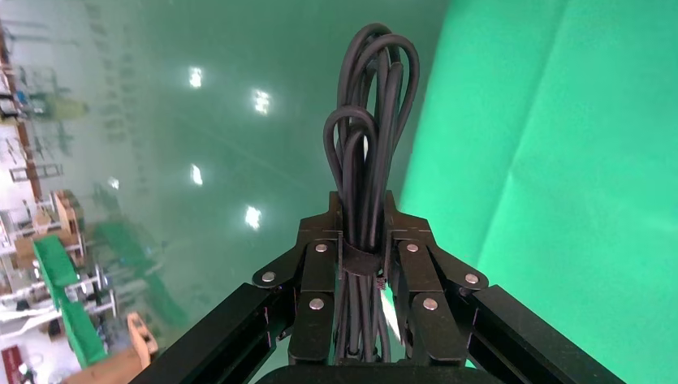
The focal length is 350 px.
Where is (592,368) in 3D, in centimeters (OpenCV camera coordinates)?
(5.6, 3.9, 7.7)

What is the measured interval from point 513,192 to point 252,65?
0.45 metres

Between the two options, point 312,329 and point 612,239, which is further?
point 612,239

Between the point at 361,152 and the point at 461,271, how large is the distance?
2.37 inches

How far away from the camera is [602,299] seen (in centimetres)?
33.4

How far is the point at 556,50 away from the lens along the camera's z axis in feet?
1.03

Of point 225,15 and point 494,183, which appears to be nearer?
point 494,183

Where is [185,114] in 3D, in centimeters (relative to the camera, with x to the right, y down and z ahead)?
(-33.9, -17.2, 78.1)

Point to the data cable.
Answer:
(370, 152)

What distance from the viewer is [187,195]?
87.4cm

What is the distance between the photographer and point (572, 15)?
30.1 cm

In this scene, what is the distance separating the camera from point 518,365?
0.290 feet

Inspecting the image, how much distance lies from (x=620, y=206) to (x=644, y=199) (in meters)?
0.02

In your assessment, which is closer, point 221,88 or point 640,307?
point 640,307

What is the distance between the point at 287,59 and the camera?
0.53 metres

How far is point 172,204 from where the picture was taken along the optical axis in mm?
951

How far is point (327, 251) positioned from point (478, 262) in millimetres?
337

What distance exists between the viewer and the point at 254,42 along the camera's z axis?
1.878ft
